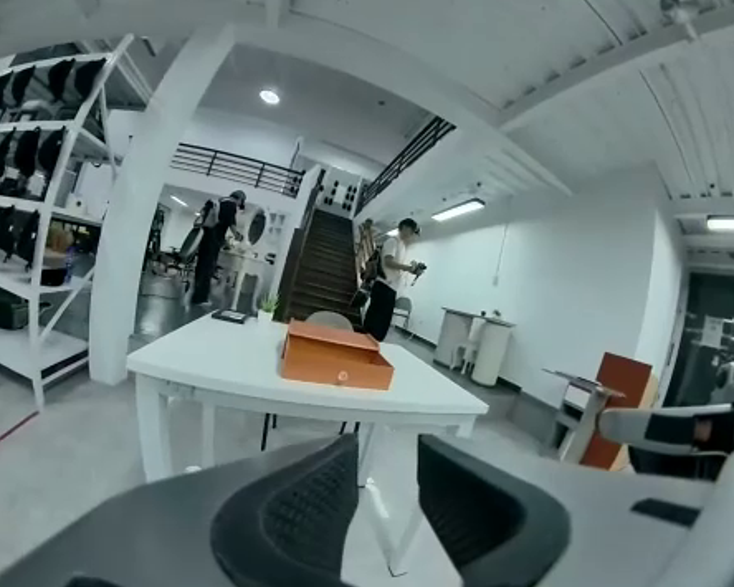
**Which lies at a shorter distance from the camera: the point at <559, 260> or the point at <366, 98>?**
The point at <559, 260>

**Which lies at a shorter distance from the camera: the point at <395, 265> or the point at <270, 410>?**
The point at <270, 410>

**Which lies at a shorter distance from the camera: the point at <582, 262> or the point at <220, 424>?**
The point at <220, 424>

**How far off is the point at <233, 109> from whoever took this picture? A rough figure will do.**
6.3m

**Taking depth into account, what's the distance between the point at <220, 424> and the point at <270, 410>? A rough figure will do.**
1.3m

